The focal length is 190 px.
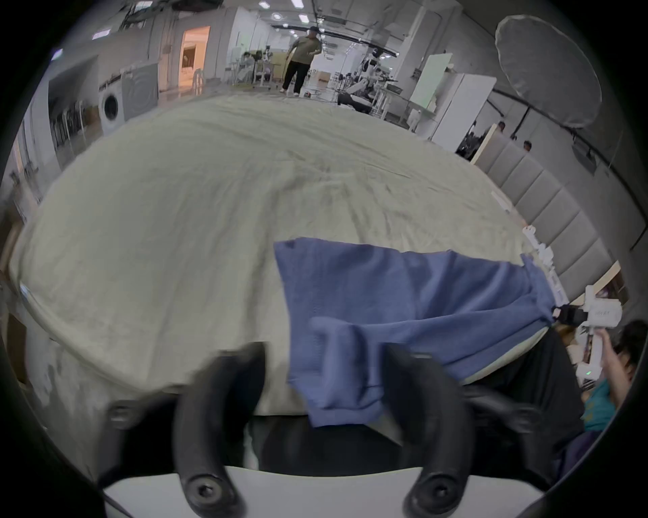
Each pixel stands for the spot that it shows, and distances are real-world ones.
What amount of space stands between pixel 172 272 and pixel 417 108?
476.3 centimetres

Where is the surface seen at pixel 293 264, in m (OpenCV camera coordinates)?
(-0.025, 0.004, 0.160)

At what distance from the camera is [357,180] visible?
28.2 centimetres

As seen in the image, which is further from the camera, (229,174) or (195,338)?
(229,174)

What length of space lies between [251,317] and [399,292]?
0.129 metres

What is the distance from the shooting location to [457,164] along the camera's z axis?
28.36 inches

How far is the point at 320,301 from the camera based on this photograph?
150 millimetres

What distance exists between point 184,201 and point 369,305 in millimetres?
224

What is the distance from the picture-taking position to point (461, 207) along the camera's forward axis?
369 millimetres

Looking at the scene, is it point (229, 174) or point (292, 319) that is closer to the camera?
point (292, 319)

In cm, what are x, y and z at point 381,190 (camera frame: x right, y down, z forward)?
(9.0, -10.9, 28.2)

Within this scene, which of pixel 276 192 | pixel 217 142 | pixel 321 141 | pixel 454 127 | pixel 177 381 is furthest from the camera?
pixel 454 127

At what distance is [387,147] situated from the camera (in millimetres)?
456

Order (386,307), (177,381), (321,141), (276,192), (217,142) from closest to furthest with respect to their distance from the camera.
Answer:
(177,381) < (386,307) < (276,192) < (217,142) < (321,141)

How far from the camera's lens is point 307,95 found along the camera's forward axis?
11.154ft

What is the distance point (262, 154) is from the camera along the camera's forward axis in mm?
265

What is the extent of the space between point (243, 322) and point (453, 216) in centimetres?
39.4

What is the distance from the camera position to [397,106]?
3.837 meters

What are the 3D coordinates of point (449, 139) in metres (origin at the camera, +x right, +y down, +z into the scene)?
(1.982, -1.910, 2.237)

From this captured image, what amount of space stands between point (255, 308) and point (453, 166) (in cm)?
90.2

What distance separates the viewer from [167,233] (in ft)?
0.481

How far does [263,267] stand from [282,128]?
1.184ft

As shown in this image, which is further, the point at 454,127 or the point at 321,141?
the point at 454,127
